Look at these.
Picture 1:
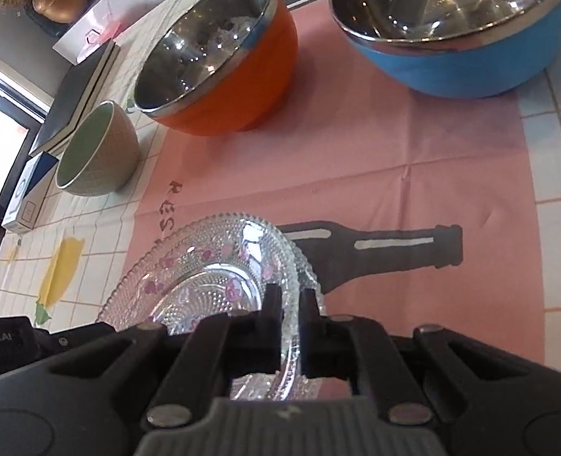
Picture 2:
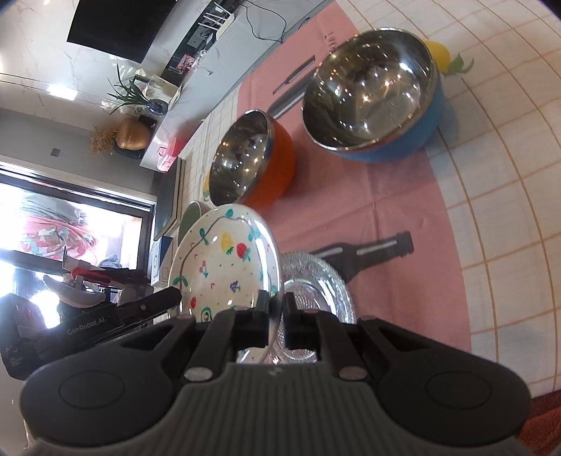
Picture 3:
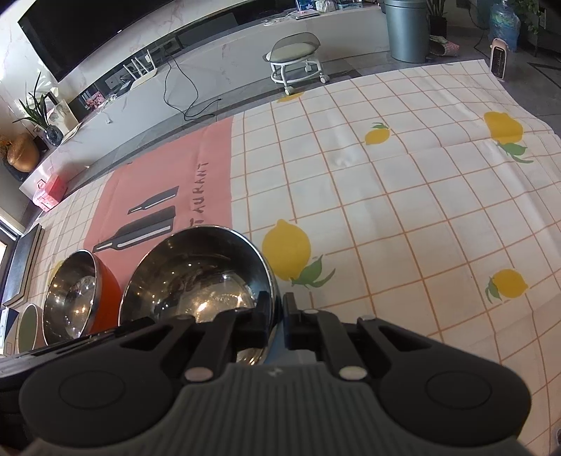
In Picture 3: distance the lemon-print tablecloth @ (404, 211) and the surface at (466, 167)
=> 10.9 cm.
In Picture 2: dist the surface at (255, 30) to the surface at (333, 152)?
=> 161.5 cm.
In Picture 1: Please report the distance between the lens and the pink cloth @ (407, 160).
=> 20.6 cm.
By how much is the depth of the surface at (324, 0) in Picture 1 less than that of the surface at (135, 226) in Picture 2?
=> 234.2 cm.
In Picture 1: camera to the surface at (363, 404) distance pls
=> 6.0 cm.
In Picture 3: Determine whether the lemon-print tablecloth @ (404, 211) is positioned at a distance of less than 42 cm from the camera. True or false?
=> True.
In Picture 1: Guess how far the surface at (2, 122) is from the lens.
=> 229.8 cm.
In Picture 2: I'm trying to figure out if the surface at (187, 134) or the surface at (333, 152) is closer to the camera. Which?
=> The surface at (333, 152).
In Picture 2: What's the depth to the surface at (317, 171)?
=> 29.2 cm.
